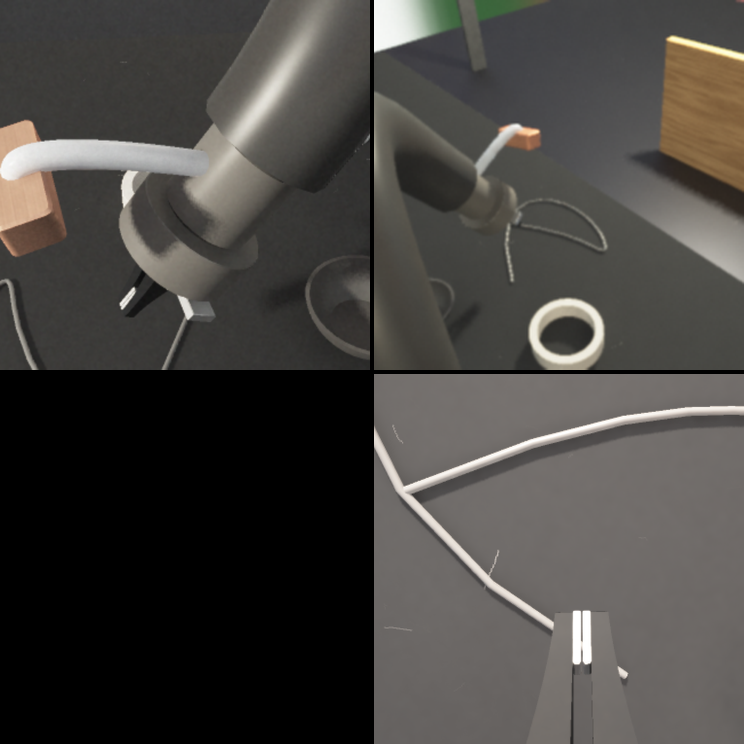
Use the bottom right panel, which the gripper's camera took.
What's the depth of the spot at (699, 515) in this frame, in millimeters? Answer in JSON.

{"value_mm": 179}

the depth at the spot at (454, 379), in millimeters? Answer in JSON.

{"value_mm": 161}

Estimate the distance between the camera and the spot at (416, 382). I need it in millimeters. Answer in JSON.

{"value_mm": 160}

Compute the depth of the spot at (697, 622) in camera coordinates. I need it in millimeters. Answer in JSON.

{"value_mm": 190}

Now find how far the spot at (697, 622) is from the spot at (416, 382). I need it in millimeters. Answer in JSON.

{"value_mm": 169}

